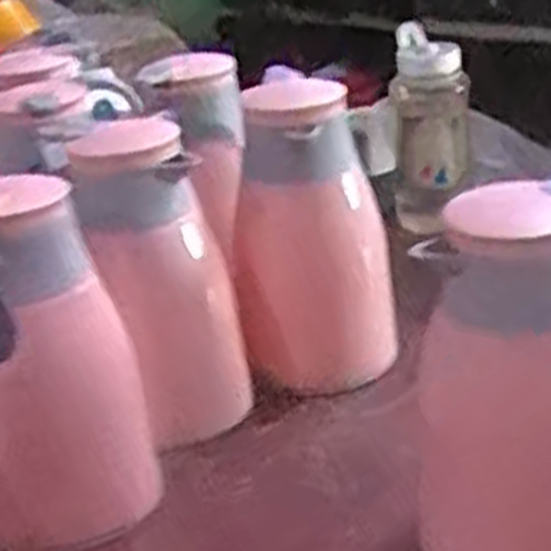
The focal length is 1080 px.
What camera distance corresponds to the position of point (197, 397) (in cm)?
101.9

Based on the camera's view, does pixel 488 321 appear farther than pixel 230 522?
No

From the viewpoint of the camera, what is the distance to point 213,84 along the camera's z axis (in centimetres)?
103.1

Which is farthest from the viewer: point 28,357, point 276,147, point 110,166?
point 276,147

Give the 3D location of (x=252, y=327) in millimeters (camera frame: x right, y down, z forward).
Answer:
(-21, 48, 994)

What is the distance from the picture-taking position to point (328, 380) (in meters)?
0.972

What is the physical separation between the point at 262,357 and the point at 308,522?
0.798ft

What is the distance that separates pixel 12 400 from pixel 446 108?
0.616m

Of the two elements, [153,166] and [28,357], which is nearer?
[28,357]

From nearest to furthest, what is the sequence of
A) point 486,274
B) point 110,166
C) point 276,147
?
point 486,274 → point 110,166 → point 276,147

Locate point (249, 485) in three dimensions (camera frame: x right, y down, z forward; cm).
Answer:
(-2.0, 16.3, 83.5)

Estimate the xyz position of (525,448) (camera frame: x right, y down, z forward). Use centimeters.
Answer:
(16.0, 11.0, 67.6)

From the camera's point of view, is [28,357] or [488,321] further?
[28,357]

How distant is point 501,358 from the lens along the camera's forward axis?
66.3 cm

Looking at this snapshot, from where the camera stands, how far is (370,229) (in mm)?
953

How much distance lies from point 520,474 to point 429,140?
0.597m

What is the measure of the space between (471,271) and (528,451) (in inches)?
5.05

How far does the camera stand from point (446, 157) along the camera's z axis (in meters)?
1.210

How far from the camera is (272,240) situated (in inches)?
37.36

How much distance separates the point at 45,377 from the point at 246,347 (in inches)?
11.09

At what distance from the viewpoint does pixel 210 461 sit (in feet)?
2.857

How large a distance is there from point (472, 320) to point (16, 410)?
32.4 centimetres

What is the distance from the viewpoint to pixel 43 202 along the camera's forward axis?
74.1cm
